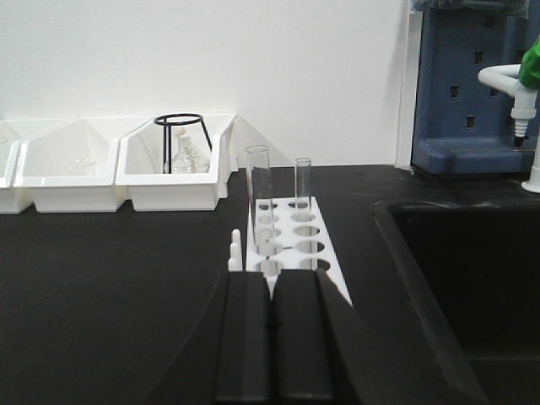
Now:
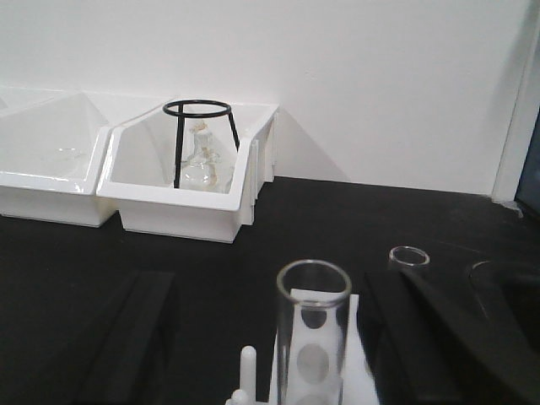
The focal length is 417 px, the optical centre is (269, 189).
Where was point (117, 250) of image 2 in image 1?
[134, 221]
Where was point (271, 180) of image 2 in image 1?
[236, 169]
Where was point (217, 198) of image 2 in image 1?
[201, 177]
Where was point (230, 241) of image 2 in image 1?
[213, 209]
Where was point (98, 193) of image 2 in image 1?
[116, 183]
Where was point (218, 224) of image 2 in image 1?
[203, 196]
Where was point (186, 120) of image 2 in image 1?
[172, 127]
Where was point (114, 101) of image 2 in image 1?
[108, 123]
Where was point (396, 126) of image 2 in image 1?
[323, 120]
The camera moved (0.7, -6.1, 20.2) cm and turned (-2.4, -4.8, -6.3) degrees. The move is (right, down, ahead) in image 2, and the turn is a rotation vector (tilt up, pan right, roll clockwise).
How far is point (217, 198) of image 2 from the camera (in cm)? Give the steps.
Same point in image 1: (201, 177)
Lens distortion: small
With the camera's turn undone = (201, 177) rotated by (2.4, 4.8, 6.3) degrees = (239, 154)
Shift in y = 154 − 198 = -44 px
Pixels from centre = 154 − 189 = -35 px
Depth = (focal length × move down − pixels from centre × move ahead) / shift = (417 × (-6.1) − (-35) × 20.2) / (-44) = (-2543.7 − (-707)) / (-44) = -1836.7 / (-44) = 41.7 cm
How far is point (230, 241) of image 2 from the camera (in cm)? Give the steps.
Same point in image 1: (213, 209)
Lens distortion: small
With the camera's turn undone = (213, 209) rotated by (2.4, 4.8, 6.3) degrees = (247, 187)
Shift in y = 187 − 241 = -54 px
Pixels from centre = 187 − 189 = -2 px
Depth = (focal length × move down − pixels from centre × move ahead) / shift = (417 × (-6.1) − (-2) × 20.2) / (-54) = (-2543.7 − (-40.4)) / (-54) = -2503.3 / (-54) = 46.4 cm
